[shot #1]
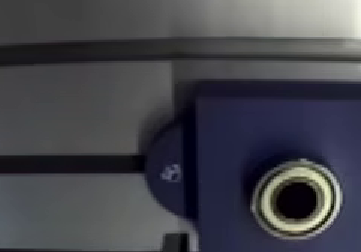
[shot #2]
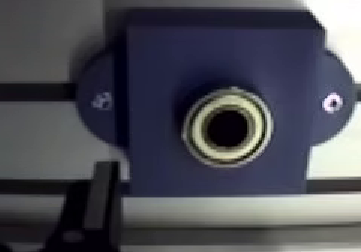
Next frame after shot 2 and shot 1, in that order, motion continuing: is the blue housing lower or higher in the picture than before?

Lower.

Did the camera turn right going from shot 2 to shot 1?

No.

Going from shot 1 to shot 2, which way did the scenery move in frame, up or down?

Up.

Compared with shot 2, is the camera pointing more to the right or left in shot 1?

Left.

